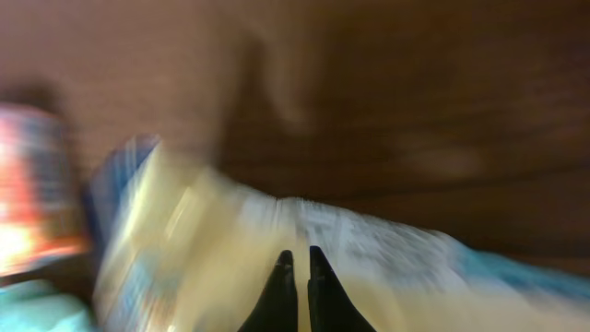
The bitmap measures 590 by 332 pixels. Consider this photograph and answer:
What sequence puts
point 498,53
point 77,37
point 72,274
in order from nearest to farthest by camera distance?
1. point 498,53
2. point 77,37
3. point 72,274

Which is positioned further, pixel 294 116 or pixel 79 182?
pixel 79 182

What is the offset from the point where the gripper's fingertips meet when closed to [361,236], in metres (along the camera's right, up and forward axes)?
(0.032, 0.002, 0.042)

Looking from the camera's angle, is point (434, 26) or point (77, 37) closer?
point (434, 26)

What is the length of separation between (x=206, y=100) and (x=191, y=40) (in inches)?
1.13

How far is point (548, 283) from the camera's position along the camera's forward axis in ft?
0.428

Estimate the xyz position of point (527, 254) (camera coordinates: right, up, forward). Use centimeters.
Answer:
(10.4, -4.0, 13.1)

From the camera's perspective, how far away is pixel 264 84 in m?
0.137

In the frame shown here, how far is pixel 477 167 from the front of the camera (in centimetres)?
12.9

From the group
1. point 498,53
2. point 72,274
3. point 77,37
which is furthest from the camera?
point 72,274

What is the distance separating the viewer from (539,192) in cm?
12.7

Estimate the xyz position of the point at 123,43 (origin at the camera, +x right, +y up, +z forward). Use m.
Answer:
(-0.081, 0.058, 0.143)

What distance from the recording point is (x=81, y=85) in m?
0.149

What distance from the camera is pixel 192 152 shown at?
0.146 m

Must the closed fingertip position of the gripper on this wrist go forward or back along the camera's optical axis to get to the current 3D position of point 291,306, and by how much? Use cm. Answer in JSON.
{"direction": "back", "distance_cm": 3.0}

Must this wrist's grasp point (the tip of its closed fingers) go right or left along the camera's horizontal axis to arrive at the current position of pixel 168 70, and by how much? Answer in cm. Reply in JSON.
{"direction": "left", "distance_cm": 5.9}

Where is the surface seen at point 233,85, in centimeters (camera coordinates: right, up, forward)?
(-2.7, 3.7, 13.9)

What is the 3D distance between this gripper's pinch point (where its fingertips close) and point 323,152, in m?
0.061

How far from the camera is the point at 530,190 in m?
0.127

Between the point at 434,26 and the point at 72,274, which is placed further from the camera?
the point at 72,274

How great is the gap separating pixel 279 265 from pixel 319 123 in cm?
7.3

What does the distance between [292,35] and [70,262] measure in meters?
0.170

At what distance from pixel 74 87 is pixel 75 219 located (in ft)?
0.221

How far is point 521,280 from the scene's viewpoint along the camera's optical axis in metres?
0.131

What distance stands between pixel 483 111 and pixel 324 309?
112 millimetres

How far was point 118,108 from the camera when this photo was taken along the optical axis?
148mm
